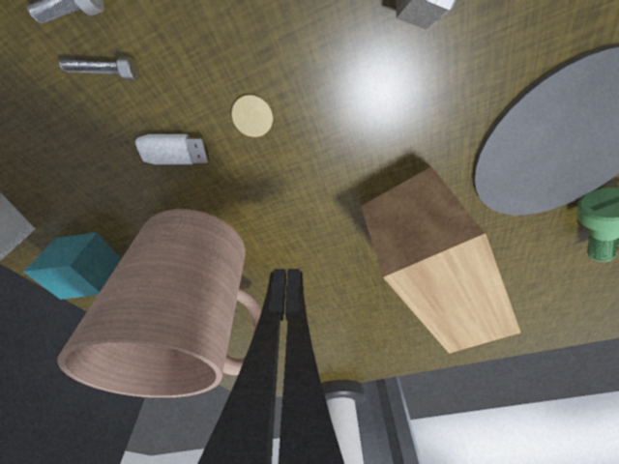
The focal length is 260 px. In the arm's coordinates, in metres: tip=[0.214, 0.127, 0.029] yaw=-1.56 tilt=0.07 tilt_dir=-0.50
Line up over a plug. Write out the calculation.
Plug: pixel (172, 149)
Where the gripper would land: (288, 206)
Error right in the image ~ -0.061 m
Error up in the image ~ 0.047 m
Image right, in the arm's axes = (cos(yaw), sin(yaw)) = (cos(-1.56), sin(-1.56)) = (0.011, -1.000)
Image up, in the arm's axes = (-sin(yaw), cos(yaw)) = (1.000, 0.011)
Move = error right * image right + error up * image up = -0.061 * (0.011, -1.000) + 0.047 * (1.000, 0.011) = (0.046, 0.062) m
Goal = tip + move = (0.214, 0.127) + (0.046, 0.062) = (0.260, 0.189) m
Length of the move = sqrt(0.046**2 + 0.062**2) = 0.077 m
Lined up already (within 0.02 m)? 0.077 >= 0.02, so no
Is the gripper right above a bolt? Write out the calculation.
Bolt: pixel (103, 67)
Where the gripper would land: (288, 206)
Error right in the image ~ -0.081 m
Error up in the image ~ 0.085 m
Image right, in the arm's axes = (cos(yaw), sin(yaw)) = (cos(-1.56), sin(-1.56)) = (0.011, -1.000)
Image up, in the arm's axes = (-sin(yaw), cos(yaw)) = (1.000, 0.011)
Move = error right * image right + error up * image up = -0.081 * (0.011, -1.000) + 0.085 * (1.000, 0.011) = (0.084, 0.082) m
Goal = tip + move = (0.214, 0.127) + (0.084, 0.082) = (0.298, 0.209) m
Length of the move = sqrt(0.084**2 + 0.082**2) = 0.117 m
Lined up (within 0.02 m)? 0.117 >= 0.02, so no
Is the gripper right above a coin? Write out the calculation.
Coin: pixel (251, 115)
Where the gripper would land: (288, 206)
Error right in the image ~ -0.017 m
Error up in the image ~ 0.062 m
Image right, in the arm's axes = (cos(yaw), sin(yaw)) = (cos(-1.56), sin(-1.56)) = (0.011, -1.000)
Image up, in the arm's axes = (-sin(yaw), cos(yaw)) = (1.000, 0.011)
Move = error right * image right + error up * image up = -0.017 * (0.011, -1.000) + 0.062 * (1.000, 0.011) = (0.062, 0.018) m
Goal = tip + move = (0.214, 0.127) + (0.062, 0.018) = (0.276, 0.145) m
Length of the move = sqrt(0.062**2 + 0.018**2) = 0.065 m
Lined up (within 0.02 m)? 0.065 >= 0.02, so no
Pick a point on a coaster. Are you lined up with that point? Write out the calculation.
Coaster: pixel (553, 138)
Where the gripper would land: (288, 206)
Error right in the image ~ 0.159 m
Error up in the image ~ 0.049 m
Image right, in the arm's axes = (cos(yaw), sin(yaw)) = (cos(-1.56), sin(-1.56)) = (0.011, -1.000)
Image up, in the arm's axes = (-sin(yaw), cos(yaw)) = (1.000, 0.011)
Move = error right * image right + error up * image up = 0.159 * (0.011, -1.000) + 0.049 * (1.000, 0.011) = (0.051, -0.158) m
Goal = tip + move = (0.214, 0.127) + (0.051, -0.158) = (0.265, -0.031) m
Length of the move = sqrt(0.051**2 + (-0.158)**2) = 0.166 m
Lined up (within 0.02 m)? 0.166 >= 0.02, so no
